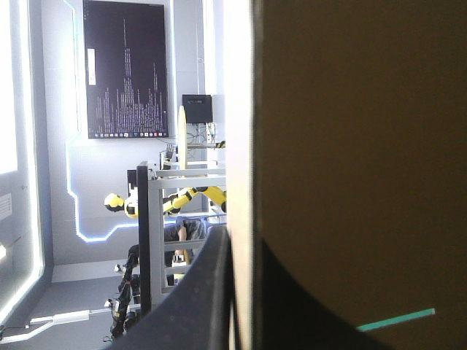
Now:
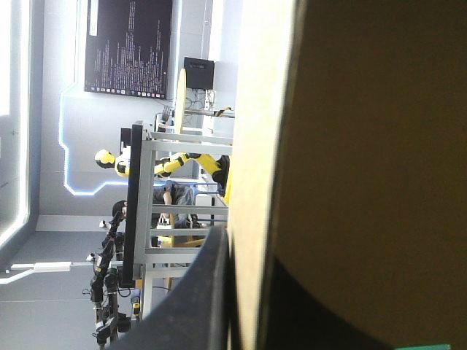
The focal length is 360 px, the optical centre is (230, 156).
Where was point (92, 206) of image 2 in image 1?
[105, 251]
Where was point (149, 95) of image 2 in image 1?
[151, 134]
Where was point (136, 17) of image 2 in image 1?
[132, 63]
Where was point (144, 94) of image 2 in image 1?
[146, 134]
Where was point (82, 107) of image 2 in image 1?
[87, 154]
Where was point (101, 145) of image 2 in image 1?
[109, 189]
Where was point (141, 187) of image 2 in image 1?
[151, 226]
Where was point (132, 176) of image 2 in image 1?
[141, 216]
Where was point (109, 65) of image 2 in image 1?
[110, 111]
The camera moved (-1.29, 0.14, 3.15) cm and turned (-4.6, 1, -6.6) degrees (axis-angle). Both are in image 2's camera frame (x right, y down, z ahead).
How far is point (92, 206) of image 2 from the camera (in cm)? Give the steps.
Match in image 1: (105, 251)
Lens distortion: small
With the camera's turn undone = (105, 251) rotated by (4.6, -1, 6.6) degrees = (92, 206)
Parallax in x = 92 − 92 = 0 px, too small to triangulate
Estimated depth ≈ 465.4 cm
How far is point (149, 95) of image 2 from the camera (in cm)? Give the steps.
Match in image 1: (151, 134)
Lens distortion: small
With the camera's turn undone = (151, 134) rotated by (4.6, -1, 6.6) degrees = (148, 95)
Parallax in x = 148 − 149 = -1 px, too small to triangulate
Estimated depth ≈ 442.3 cm
